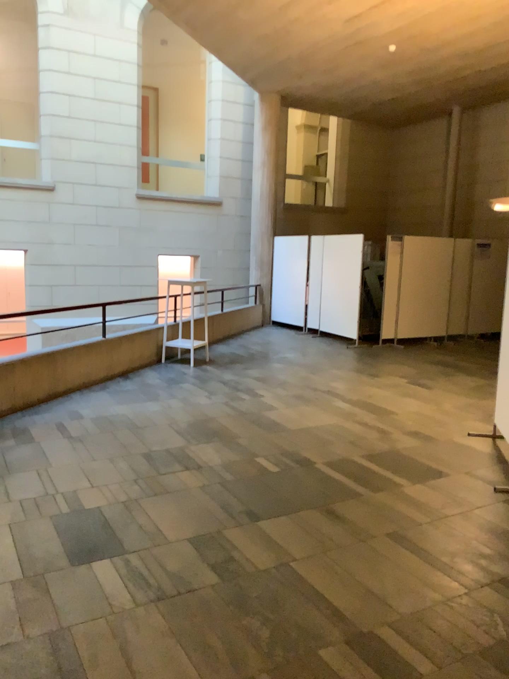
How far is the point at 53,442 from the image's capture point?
14.5ft

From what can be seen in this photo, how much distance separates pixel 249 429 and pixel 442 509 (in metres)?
1.90

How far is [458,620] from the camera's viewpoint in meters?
2.47

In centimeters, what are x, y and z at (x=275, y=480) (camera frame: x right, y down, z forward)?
(15, 103, 392)

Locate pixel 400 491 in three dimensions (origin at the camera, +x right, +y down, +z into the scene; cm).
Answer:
(99, 107, 379)

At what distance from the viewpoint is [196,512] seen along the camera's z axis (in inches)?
134

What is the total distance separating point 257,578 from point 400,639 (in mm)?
711

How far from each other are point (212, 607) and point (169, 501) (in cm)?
110

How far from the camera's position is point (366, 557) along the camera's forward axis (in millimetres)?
2957

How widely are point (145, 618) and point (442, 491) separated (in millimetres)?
2233

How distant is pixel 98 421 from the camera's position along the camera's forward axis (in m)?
4.97

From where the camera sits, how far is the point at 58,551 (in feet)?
9.50

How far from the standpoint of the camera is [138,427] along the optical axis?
4.90 m

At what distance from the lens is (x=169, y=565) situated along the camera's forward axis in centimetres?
282

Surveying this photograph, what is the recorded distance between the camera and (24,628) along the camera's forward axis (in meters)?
2.31

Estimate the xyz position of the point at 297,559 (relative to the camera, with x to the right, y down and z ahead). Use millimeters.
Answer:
(224, 1170, 2902)
